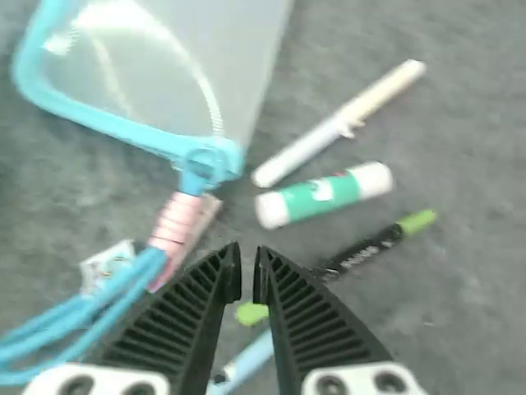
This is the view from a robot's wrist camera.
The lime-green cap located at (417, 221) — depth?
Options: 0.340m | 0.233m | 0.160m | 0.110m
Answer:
0.233m
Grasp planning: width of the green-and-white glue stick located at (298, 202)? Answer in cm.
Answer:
2.0cm
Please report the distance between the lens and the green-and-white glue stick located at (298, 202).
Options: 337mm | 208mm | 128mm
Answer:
208mm
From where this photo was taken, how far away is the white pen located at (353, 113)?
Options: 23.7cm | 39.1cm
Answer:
23.7cm
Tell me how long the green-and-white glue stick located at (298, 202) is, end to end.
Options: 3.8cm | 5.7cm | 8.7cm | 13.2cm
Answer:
8.7cm
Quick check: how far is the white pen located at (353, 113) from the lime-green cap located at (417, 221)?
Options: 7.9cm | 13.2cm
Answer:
7.9cm
